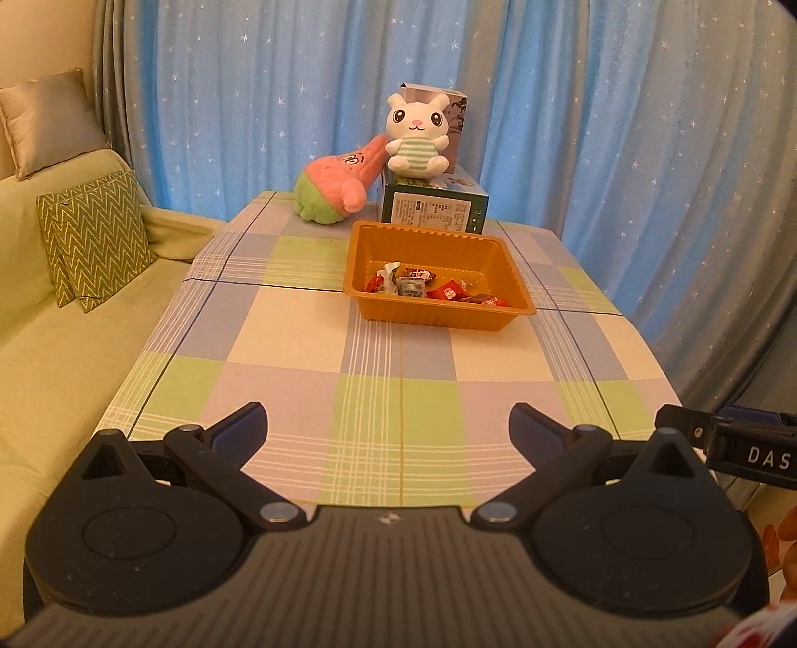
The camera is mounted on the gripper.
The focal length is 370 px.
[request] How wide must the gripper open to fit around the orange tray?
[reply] 27.9 cm
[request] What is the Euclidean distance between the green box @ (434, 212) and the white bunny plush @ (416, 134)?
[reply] 15.7 cm
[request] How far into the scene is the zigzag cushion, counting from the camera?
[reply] 90.4 cm
